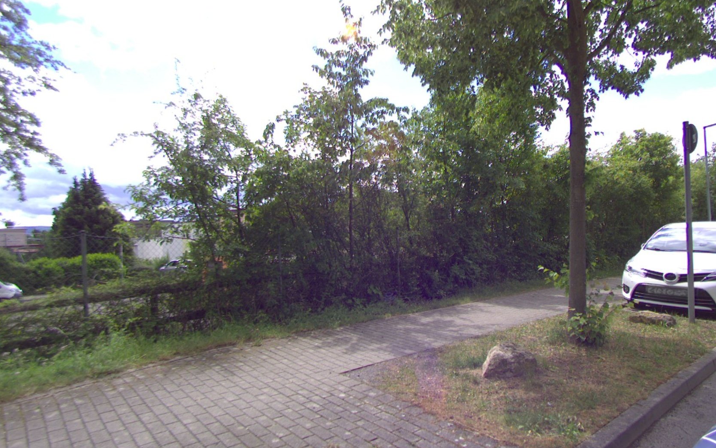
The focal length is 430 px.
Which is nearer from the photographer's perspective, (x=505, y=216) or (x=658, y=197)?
(x=505, y=216)

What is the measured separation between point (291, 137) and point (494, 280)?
20.5 ft

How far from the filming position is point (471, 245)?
10273mm

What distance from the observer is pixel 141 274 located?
5.99m

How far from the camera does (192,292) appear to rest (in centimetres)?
650

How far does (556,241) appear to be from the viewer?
12.8 m

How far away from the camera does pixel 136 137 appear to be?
640 cm

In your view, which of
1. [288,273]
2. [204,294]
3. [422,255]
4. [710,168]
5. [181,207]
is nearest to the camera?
[204,294]

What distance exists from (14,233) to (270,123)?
3808 centimetres

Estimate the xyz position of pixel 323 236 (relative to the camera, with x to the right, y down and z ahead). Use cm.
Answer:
(-62, 23, 788)

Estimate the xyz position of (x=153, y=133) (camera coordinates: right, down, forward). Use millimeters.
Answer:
(-3024, -1288, 6454)

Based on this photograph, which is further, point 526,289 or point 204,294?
point 526,289

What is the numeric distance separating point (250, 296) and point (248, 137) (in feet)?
8.53

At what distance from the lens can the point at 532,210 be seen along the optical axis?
1115 centimetres

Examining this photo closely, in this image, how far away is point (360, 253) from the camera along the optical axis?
8.36m

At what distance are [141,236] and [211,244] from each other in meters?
1.08

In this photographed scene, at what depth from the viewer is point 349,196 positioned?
8316mm

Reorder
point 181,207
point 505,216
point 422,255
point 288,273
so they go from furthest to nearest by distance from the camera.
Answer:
point 505,216 > point 422,255 > point 288,273 > point 181,207

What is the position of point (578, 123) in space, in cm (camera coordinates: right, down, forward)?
(258, -113, 493)

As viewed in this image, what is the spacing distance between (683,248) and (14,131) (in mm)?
10091

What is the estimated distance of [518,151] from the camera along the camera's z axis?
11.6 meters

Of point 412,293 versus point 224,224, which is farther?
point 412,293

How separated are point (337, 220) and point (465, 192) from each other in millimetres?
4064
